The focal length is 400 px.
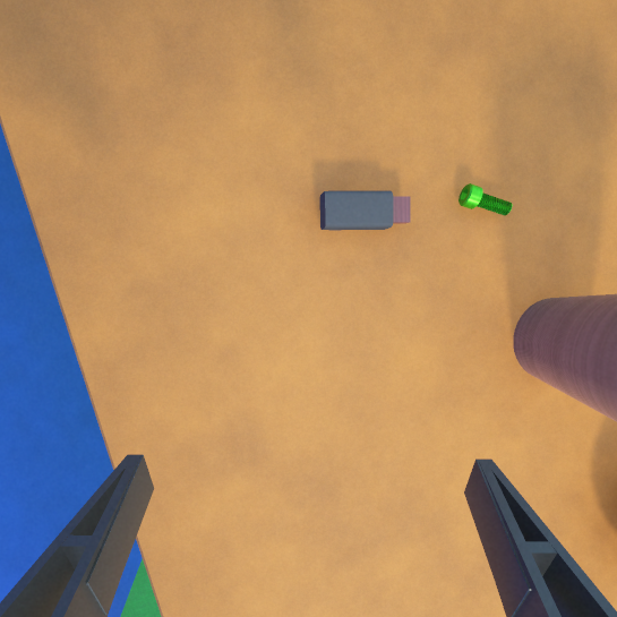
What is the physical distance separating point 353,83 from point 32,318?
510mm

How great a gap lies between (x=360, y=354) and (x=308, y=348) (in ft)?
0.099

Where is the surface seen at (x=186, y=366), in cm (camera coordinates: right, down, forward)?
(-6.5, 3.1, 21.2)

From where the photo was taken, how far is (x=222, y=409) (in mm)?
216

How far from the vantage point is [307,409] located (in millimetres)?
223

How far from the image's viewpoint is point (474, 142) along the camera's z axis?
0.733 feet

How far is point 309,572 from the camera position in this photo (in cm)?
23.2

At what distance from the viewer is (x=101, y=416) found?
0.681 feet

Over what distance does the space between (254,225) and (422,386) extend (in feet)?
0.435

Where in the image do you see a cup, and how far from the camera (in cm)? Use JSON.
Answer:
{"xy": [577, 349], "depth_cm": 18.4}

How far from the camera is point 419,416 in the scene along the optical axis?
0.234 m

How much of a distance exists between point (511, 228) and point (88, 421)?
616mm

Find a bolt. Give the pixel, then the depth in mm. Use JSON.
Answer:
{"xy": [485, 202], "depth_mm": 218}

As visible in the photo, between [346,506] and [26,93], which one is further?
[346,506]

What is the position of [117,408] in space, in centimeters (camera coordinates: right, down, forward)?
(-10.0, 5.2, 20.8)

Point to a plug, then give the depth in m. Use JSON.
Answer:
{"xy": [362, 210], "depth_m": 0.202}

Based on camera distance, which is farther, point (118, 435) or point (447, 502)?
point (447, 502)

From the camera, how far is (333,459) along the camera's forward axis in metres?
0.228

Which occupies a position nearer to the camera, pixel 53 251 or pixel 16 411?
pixel 53 251

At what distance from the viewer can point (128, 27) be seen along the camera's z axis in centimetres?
19.3
